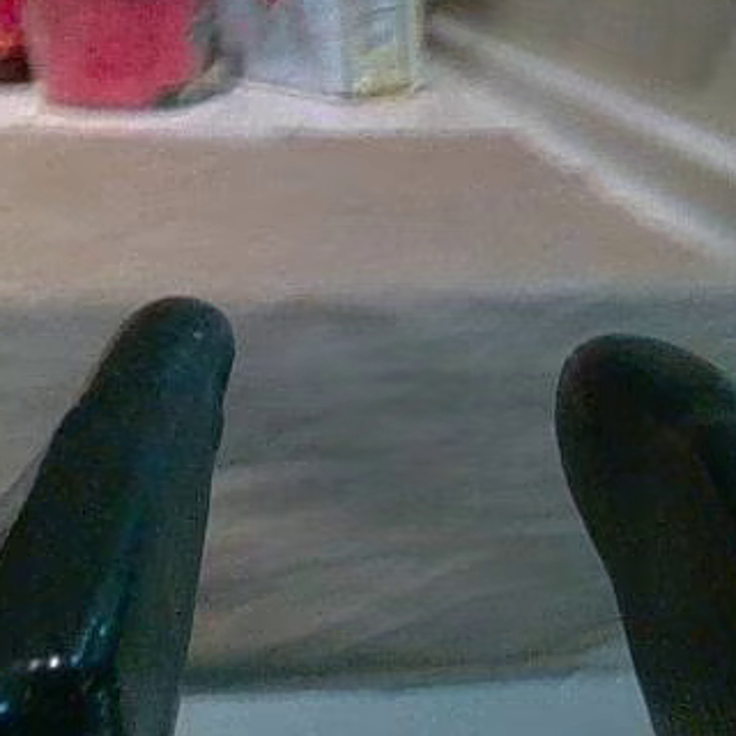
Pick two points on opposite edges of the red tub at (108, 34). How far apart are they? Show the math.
True size ≈ 11.2 cm
Edges: (26, 34), (212, 34)
Apparent size = 212 − 26 = 186 px
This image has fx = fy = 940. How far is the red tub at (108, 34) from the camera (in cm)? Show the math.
Depth = focal length × true size ÷ apparent size = 940 × 11.2 ÷ 186 = 56.6 cm
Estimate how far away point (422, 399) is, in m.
0.333
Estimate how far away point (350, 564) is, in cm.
36.6
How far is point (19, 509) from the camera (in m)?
0.067
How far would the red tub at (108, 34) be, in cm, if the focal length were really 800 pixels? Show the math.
Depth = focal length × true size ÷ apparent size = 800 × 11.2 ÷ 186 = 48.2 cm
